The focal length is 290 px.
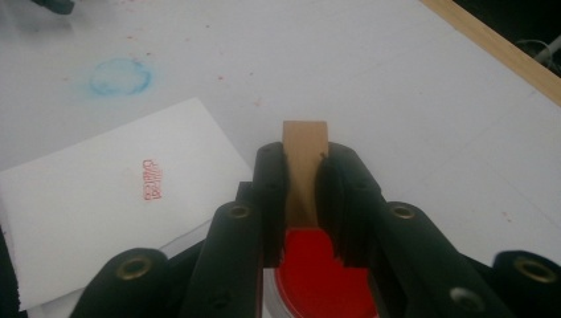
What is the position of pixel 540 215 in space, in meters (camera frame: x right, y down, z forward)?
(0.222, 0.047, 0.242)

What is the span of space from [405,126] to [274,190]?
0.741 feet

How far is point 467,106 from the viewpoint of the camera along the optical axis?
0.297 m

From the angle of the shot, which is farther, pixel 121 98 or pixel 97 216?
pixel 121 98

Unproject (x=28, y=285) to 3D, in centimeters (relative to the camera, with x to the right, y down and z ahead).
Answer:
(-14.2, 7.1, 16.2)

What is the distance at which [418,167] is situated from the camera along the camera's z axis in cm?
24.7

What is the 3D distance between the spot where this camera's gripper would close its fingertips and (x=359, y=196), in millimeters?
35

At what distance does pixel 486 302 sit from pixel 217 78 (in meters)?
0.254

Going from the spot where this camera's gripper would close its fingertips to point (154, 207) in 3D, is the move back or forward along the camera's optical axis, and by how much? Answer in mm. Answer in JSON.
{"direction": "forward", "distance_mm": 83}

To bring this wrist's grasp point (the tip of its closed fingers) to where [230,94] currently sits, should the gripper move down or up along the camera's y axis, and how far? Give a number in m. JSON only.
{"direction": "up", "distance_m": 0.066}

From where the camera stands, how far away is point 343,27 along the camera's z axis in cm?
33.2

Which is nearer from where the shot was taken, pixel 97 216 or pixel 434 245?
pixel 434 245

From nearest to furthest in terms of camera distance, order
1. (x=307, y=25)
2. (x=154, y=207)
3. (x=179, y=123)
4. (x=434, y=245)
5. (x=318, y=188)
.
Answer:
(x=434, y=245) < (x=318, y=188) < (x=154, y=207) < (x=179, y=123) < (x=307, y=25)

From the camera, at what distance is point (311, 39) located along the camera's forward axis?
313 mm

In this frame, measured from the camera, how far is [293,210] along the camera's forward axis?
0.101 meters

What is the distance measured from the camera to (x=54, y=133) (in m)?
0.213

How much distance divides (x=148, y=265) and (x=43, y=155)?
0.202 metres

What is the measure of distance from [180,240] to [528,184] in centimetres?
29.9

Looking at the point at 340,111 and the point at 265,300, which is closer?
the point at 265,300

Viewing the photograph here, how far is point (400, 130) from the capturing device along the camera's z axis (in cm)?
26.5

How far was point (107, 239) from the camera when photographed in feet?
0.592

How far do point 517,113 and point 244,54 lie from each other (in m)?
0.295

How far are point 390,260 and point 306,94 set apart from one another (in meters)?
0.223

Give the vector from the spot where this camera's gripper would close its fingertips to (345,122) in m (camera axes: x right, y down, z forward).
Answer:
(0.051, -0.042, 0.147)

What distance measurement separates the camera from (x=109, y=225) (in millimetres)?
185

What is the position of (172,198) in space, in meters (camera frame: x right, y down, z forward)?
(-0.075, 0.027, 0.201)

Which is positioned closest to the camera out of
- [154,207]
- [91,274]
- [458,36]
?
[91,274]
